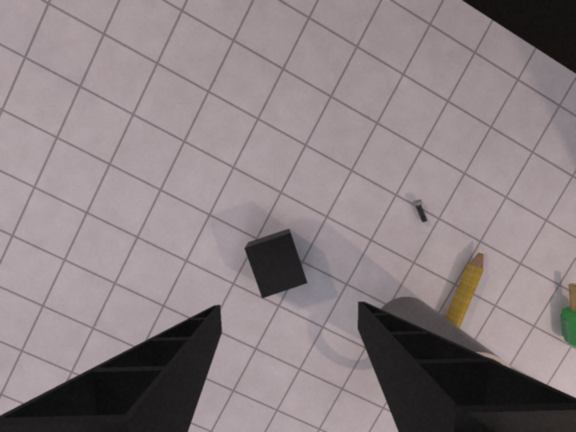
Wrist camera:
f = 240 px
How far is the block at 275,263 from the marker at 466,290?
Roughly 0.213 metres.

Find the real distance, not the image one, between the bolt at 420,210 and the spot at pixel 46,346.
approx 0.435 metres

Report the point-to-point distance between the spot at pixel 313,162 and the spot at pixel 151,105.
Roughly 0.177 metres in a straight line.

